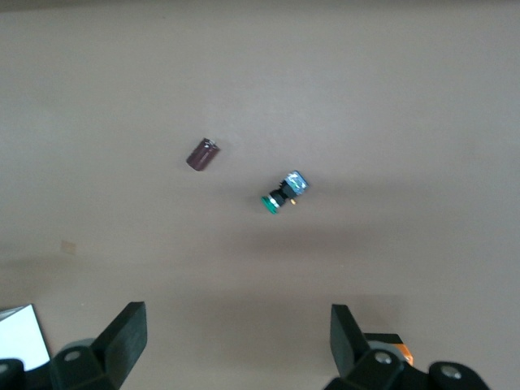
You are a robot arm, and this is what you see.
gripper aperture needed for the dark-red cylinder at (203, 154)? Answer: About 3.4 cm across.
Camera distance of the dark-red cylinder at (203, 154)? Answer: Estimated at 52.6 cm.
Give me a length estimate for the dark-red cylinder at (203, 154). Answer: About 5.5 cm, I think.
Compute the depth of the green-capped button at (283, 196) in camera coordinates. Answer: Close to 52.5 cm.
